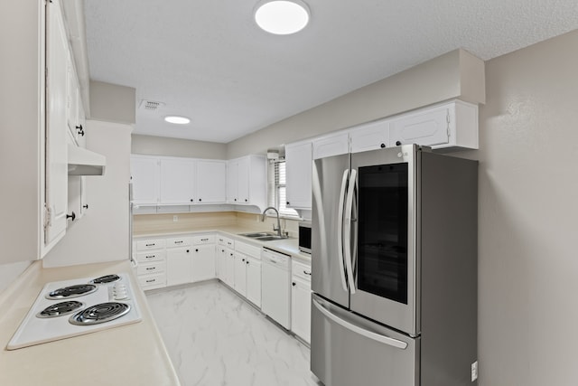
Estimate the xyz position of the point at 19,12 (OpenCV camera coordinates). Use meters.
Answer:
(-0.69, -0.46, 0.77)

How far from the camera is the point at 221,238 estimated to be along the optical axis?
4789 mm

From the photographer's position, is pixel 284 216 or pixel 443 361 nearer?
pixel 443 361

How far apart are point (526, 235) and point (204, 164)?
449cm

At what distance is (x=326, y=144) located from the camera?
120 inches

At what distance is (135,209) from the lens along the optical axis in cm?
468

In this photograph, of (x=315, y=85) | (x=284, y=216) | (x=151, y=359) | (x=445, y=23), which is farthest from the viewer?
(x=284, y=216)

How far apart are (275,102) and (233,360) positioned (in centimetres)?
249

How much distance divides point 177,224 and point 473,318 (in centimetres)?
441

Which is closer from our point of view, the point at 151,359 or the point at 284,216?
the point at 151,359

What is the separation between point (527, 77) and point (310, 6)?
4.91 feet

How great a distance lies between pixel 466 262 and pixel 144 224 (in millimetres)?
4511

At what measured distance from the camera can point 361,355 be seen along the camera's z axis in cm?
197

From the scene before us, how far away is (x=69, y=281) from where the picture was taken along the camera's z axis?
210cm

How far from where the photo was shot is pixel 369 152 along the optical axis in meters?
1.95

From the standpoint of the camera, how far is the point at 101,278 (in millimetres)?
2121

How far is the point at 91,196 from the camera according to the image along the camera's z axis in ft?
8.54

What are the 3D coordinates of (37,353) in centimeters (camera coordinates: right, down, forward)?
(-97, 62, 116)

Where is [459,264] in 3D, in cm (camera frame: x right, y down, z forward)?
(111, 47, 197)

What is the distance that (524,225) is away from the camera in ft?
6.39

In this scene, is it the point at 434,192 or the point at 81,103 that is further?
the point at 81,103

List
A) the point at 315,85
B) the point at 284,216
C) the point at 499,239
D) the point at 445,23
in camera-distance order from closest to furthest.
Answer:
the point at 445,23
the point at 499,239
the point at 315,85
the point at 284,216

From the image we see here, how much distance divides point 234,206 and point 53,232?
4.69 m
